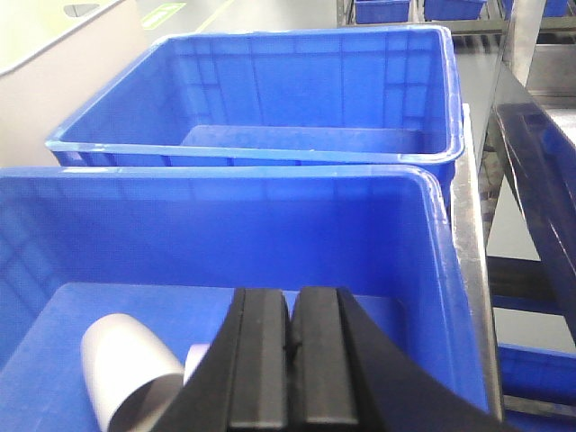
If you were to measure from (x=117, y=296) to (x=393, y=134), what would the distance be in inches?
17.97

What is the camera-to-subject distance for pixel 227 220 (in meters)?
0.423

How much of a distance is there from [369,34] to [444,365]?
0.496m

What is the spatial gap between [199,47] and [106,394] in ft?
1.710

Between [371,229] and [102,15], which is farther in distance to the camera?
[102,15]

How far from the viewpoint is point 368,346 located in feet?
0.294

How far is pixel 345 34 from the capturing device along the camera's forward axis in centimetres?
63.0

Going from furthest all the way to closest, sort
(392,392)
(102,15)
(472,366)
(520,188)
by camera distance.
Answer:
1. (102,15)
2. (520,188)
3. (472,366)
4. (392,392)

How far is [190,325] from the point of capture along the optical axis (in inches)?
18.16

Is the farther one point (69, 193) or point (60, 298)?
point (60, 298)

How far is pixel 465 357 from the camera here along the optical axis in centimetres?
23.6

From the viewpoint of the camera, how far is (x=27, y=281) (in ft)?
1.559

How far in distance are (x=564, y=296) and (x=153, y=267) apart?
16.22 inches

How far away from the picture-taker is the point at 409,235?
38.0 cm

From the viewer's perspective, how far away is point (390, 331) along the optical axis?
0.427m

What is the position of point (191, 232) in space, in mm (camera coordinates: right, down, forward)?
(-95, 32, 441)

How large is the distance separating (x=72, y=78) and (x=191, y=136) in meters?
0.222

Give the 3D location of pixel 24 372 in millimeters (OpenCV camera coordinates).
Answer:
(-258, 169, 442)

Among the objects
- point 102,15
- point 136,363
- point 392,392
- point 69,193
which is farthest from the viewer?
point 102,15

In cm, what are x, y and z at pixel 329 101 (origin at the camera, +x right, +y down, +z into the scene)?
(6.7, -15.6, 69.9)

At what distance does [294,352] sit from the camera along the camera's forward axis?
95 mm

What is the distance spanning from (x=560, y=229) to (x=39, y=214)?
0.504m
